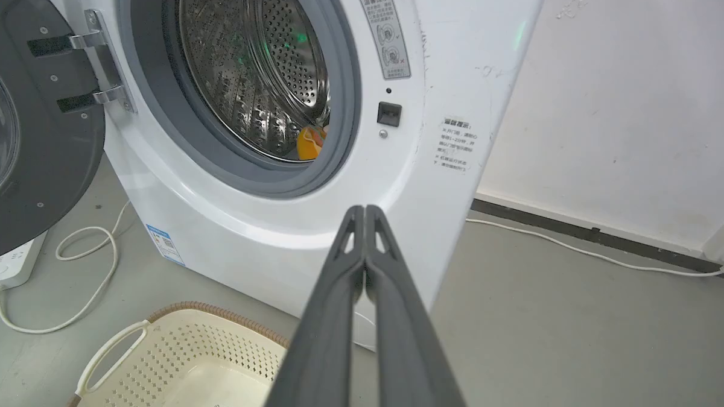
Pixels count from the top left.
Seen from the camera, the point at <49, 324> lies further off than the point at <99, 119> by about 0.171 m.
A straight line from the point at <180, 392> to the point at <49, 312> would be 0.386 m long.
The direct distance between the point at <276, 248> and the point at <502, 353> works out to 0.492 m.
distance from the point at <49, 324> to the point at <99, 119> is roughly 0.498 m
The distance from the camera to the point at <180, 392> comes out to 0.505 m.
Between the point at <223, 106> and the point at <502, 353>, the one lying at greater depth is the point at <502, 353>.
Weighing the point at <49, 312> against the point at <276, 248> for camera distance, the nearer is the point at <276, 248>.
